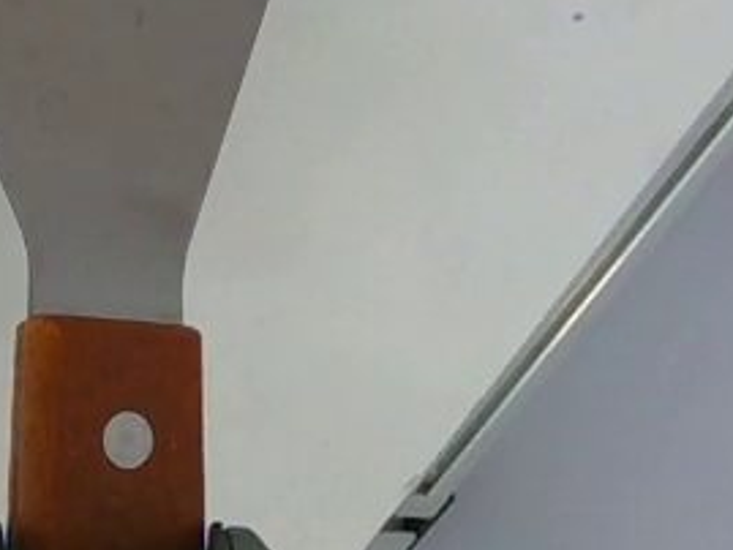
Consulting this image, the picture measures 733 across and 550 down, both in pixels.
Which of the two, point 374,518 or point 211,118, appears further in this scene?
point 374,518

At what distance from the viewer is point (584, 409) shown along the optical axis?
1.384 feet

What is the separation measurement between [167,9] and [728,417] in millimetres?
288

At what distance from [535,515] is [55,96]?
317mm

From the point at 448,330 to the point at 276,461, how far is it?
2.34 inches

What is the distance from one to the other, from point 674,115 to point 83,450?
23.5cm

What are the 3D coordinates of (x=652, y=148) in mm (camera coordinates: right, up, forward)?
(71, 32, 330)

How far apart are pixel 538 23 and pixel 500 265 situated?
7.3 cm

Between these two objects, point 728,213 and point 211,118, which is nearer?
point 211,118

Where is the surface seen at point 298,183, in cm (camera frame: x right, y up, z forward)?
(-1.6, 2.0, 26.8)

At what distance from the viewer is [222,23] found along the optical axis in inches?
5.99

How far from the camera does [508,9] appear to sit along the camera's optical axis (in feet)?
0.886

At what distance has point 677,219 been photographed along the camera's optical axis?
1.331 ft

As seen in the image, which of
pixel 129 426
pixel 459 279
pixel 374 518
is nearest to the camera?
pixel 129 426

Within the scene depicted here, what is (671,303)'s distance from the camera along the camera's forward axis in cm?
40.8

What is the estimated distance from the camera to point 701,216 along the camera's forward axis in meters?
0.405

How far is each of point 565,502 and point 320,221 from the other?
18.5cm

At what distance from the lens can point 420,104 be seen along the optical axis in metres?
0.274

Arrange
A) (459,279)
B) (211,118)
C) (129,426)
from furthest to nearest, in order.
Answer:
(459,279) → (211,118) → (129,426)

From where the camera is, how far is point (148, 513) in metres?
0.125

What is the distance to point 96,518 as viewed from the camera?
0.123 metres

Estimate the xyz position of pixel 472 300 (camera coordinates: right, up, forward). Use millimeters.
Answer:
(27, -7, 331)
